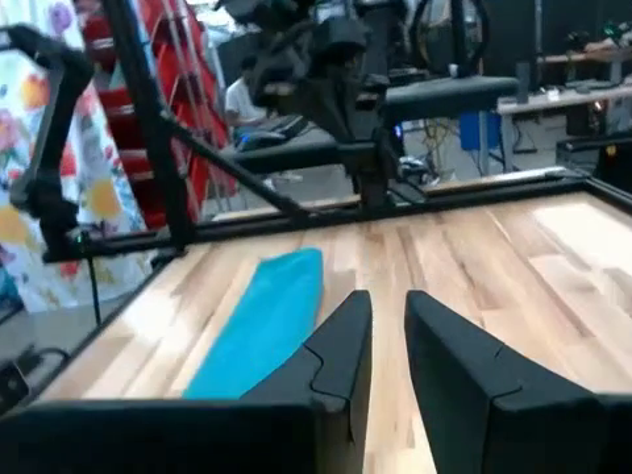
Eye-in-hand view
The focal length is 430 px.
I'd like to know the distance between pixel 437,188 and pixel 295,271. Give it in millimeters.
That's roughly 470 mm.

I want the one farther from the camera, pixel 437,188 or pixel 402,241.
Pixel 437,188 is deeper.

Depth estimate for pixel 421,406, please. Give it in millimeters.
88 mm from the camera.

Which one's nearer, pixel 96,196 or pixel 148,353?
It's pixel 148,353.

depth check: pixel 295,271 vs pixel 402,440, which is farther
It's pixel 295,271.

Kindly provide the distance between pixel 148,353 and pixel 96,196. Give it in millimeters.
Close to 2650 mm.

